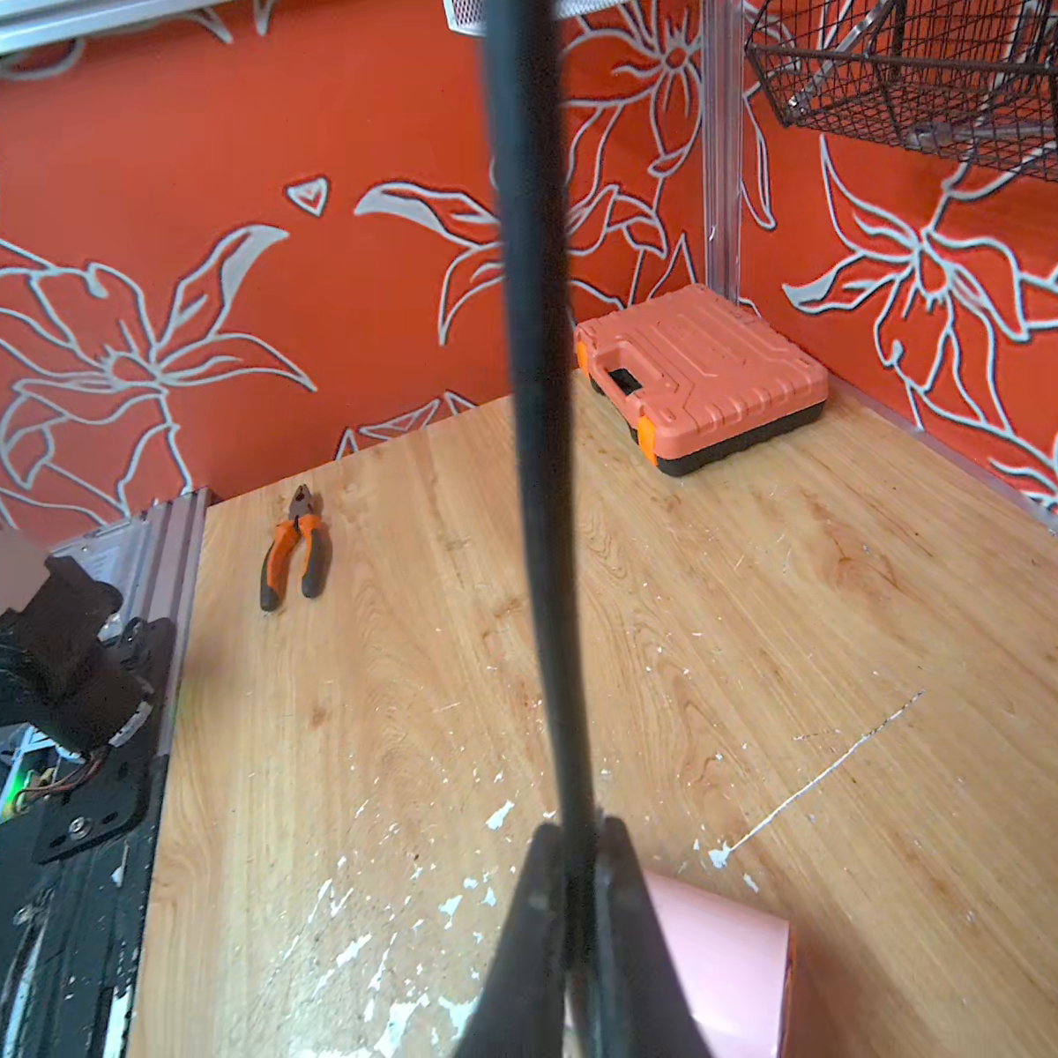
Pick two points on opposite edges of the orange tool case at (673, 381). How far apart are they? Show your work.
True size ≈ 19.5 cm
Edges: (614, 406), (781, 336)
Size in pixels = sqrt((781 - 614)^2 + (406 - 336)^2) = 181 px
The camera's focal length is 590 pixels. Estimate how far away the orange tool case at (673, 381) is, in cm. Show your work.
Depth = focal length * true size / size in pixels = 590 * 19.5 / 181 = 63.6 cm
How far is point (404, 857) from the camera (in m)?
0.380
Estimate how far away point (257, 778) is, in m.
0.437
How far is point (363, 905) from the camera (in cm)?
36.4
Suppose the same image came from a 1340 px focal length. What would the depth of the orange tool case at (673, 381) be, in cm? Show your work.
Depth = focal length * true size / size in pixels = 1340 * 19.5 / 181 = 144.4 cm
